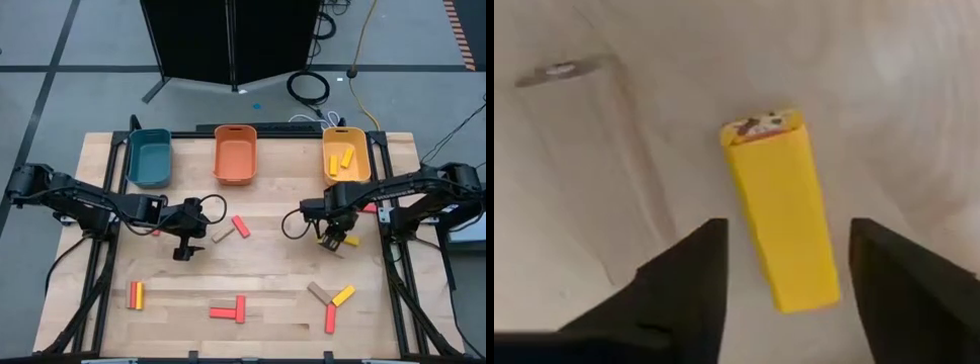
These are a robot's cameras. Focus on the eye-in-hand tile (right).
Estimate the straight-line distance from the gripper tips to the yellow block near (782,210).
Roughly 1.2 in
